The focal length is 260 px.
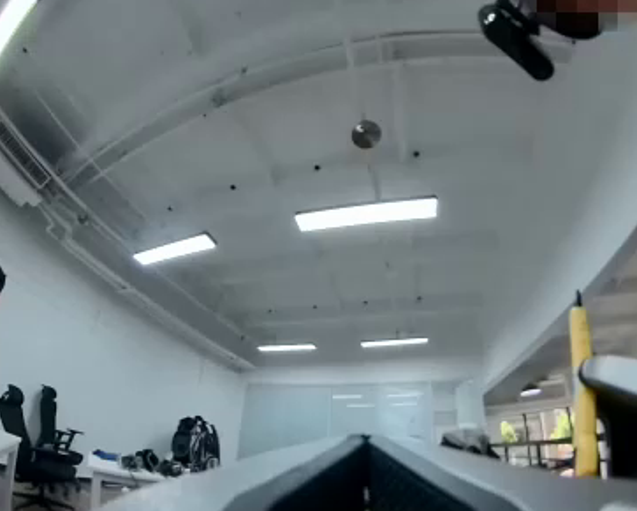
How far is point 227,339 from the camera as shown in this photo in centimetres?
475.1

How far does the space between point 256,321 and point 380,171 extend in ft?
12.083

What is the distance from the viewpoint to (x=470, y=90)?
180.1cm

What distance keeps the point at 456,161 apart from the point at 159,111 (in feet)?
8.763

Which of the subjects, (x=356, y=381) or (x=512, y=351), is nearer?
(x=512, y=351)

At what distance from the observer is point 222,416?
13.851 ft

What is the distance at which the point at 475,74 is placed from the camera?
169.7cm

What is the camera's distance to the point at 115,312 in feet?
10.216

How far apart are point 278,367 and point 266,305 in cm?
131.7

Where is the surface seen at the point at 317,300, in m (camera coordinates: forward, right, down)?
(4.534, -0.022, 0.769)

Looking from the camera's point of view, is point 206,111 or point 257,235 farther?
point 257,235

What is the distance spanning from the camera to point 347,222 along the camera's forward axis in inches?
81.40

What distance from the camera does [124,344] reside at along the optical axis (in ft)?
10.167

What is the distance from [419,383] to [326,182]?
3.769 meters

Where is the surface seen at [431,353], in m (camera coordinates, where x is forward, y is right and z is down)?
(4.461, 2.141, 1.818)

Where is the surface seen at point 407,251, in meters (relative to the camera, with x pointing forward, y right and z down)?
(3.407, 1.173, -0.080)

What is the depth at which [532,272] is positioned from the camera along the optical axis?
2.405 meters

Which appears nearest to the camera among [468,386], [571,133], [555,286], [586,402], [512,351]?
[586,402]

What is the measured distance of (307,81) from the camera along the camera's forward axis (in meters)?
1.878

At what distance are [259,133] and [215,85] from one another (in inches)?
23.22

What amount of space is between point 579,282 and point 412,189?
182.4 centimetres

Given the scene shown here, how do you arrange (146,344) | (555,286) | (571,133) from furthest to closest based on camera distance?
(146,344) → (555,286) → (571,133)

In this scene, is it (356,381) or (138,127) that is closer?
(138,127)
